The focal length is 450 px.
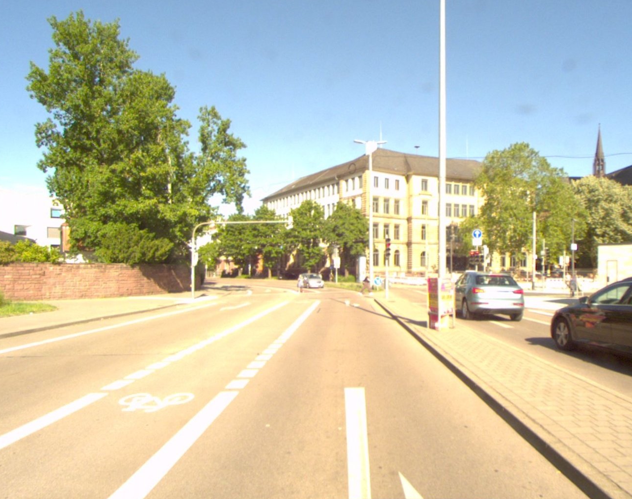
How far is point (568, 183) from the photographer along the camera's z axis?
60.7 metres

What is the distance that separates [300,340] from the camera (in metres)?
11.2

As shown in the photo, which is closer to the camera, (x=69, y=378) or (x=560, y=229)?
(x=69, y=378)

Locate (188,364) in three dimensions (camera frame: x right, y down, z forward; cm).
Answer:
(-239, 222, 861)

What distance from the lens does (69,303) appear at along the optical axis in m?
25.5

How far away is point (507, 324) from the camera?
44.5ft

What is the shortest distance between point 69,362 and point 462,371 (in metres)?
7.72

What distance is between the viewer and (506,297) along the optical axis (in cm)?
1323

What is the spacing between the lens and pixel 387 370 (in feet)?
24.5

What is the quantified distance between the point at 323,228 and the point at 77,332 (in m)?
66.1

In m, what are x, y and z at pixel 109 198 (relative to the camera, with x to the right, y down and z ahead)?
(-14.55, -3.53, 33.36)

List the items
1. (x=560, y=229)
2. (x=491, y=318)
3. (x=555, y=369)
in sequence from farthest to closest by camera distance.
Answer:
(x=560, y=229) → (x=491, y=318) → (x=555, y=369)

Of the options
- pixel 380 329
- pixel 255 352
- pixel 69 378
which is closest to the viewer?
pixel 69 378

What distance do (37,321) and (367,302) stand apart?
1484cm

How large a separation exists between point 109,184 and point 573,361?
31.9 meters

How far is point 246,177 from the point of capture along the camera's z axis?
39732 millimetres

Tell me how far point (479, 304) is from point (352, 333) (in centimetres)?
411

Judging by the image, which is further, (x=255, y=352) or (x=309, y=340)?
(x=309, y=340)

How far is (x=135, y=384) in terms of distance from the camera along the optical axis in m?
7.23

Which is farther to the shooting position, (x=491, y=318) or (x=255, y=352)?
(x=491, y=318)

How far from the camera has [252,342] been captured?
11.3 meters

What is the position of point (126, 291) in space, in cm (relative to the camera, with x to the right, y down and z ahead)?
(-1284, 295, 3161)

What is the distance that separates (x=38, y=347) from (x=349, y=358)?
26.6 feet
